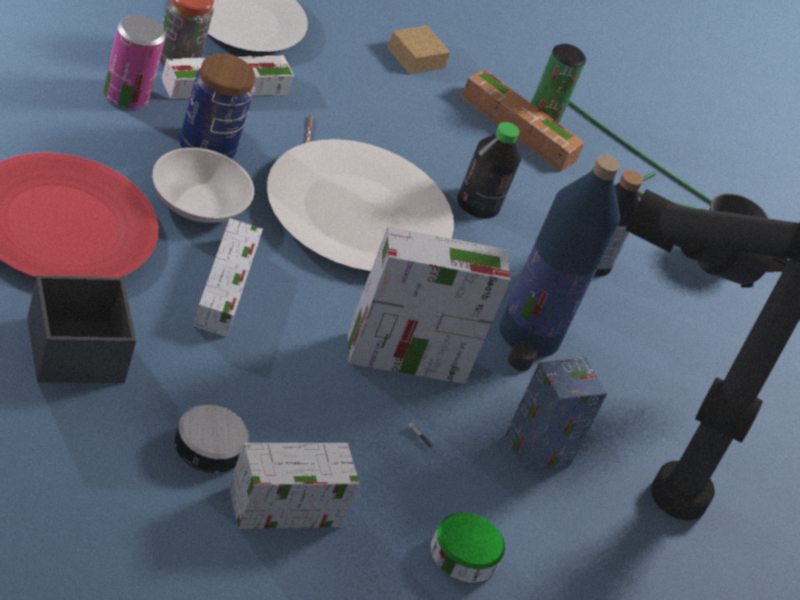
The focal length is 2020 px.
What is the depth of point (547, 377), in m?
2.482
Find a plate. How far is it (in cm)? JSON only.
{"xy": [72, 217], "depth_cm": 264.6}
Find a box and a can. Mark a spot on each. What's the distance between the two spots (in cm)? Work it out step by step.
Box: at (555, 413), depth ≈ 247.9 cm
Can: at (467, 547), depth ≈ 238.6 cm
Gap across the image ≈ 18.9 cm
Depth gap = 247.9 - 238.6 = 9.3 cm
Total distance = √(gap across the image² + depth gap²) = √(18.9² + 9.3²) = 21.1 cm
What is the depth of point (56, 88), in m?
2.830
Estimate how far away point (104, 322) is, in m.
2.528
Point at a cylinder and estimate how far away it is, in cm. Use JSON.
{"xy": [522, 356], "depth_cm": 266.8}
